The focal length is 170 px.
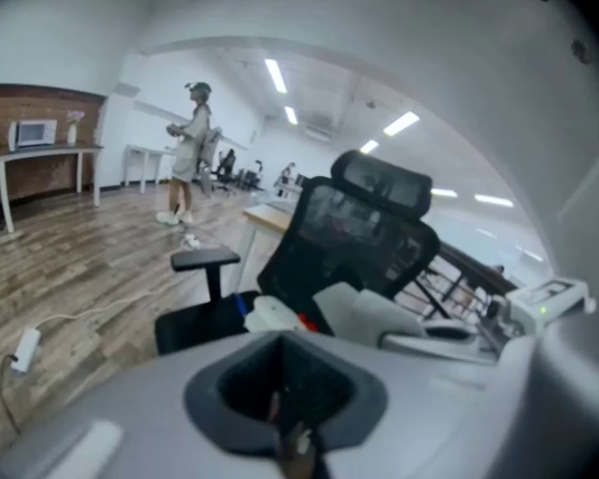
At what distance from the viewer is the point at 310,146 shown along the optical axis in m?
5.713

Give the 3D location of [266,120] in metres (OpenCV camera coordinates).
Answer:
(-1.135, -4.514, 5.561)

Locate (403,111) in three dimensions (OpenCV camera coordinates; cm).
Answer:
(224.9, -268.9, 286.3)

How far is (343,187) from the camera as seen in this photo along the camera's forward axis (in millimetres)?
604

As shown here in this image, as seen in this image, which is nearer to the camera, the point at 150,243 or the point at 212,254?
the point at 212,254

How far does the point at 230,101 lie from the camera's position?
11.154 feet

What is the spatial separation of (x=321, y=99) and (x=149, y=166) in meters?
4.389

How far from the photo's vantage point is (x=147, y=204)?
5.904 feet

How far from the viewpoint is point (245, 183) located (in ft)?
18.092

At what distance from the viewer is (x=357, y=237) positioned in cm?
55.6

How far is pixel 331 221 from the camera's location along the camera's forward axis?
604 millimetres

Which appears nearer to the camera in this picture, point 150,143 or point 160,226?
point 160,226

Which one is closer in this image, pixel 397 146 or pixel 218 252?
pixel 218 252

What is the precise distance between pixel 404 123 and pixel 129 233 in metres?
4.458

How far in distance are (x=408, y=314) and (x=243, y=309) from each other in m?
0.562

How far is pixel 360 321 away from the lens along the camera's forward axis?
153mm

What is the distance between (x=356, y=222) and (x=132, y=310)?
1.255 m

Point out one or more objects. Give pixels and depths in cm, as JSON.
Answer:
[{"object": "person", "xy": [190, 149], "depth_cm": 144.8}]
